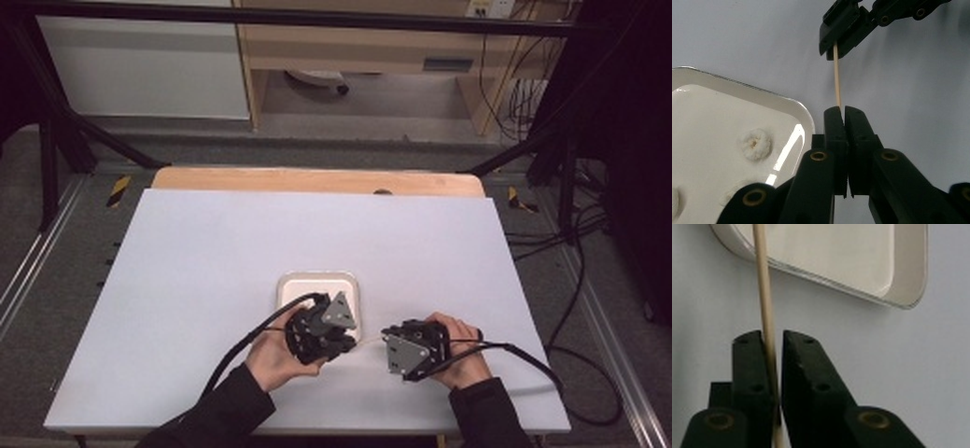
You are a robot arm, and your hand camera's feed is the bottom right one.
[INFO] larger camera distance the spot at pixel [847, 315] or the spot at pixel [905, 238]: The spot at pixel [905, 238]
[INFO] the spot at pixel [862, 283] ↔ the spot at pixel [842, 371] distance: 5.0 cm
[INFO] the spot at pixel [905, 238] to the spot at pixel [847, 315] straight line: 6.8 cm
[INFO] the spot at pixel [933, 346] farther than the spot at pixel [862, 283] by: 6.5 cm
[INFO] the spot at pixel [830, 400] depth (from camera): 7.5 cm
